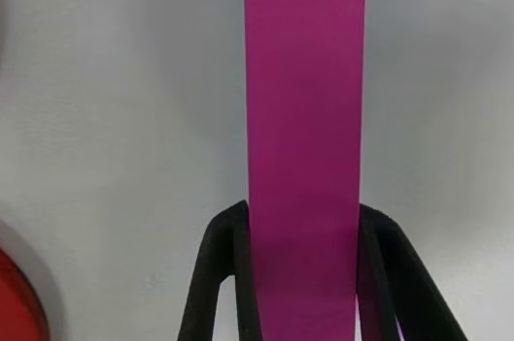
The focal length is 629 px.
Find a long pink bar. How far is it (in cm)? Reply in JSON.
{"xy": [304, 102], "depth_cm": 10.6}
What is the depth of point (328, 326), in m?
0.12
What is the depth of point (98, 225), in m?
0.14
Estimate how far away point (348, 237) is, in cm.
11.6
